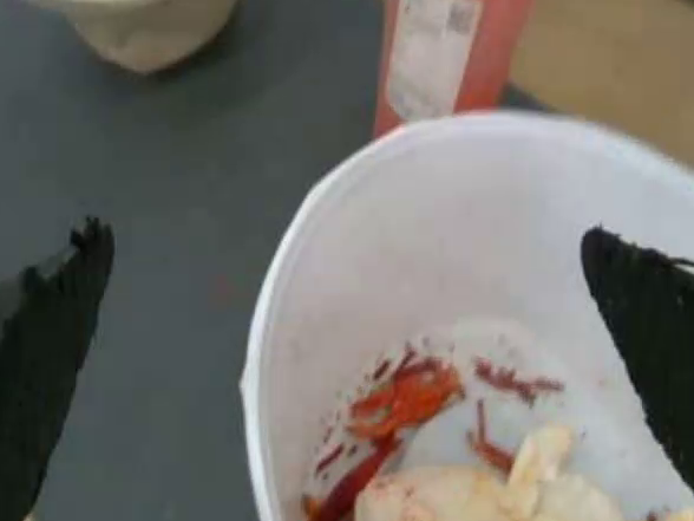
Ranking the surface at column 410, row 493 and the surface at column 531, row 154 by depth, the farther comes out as the surface at column 531, row 154.
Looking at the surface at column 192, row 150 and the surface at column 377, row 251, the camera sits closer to the surface at column 377, row 251.
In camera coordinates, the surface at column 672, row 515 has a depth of 266 mm.
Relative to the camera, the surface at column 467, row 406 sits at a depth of 293 mm.
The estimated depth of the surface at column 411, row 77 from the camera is 286 mm.
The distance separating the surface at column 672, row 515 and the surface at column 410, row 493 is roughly 121 mm.
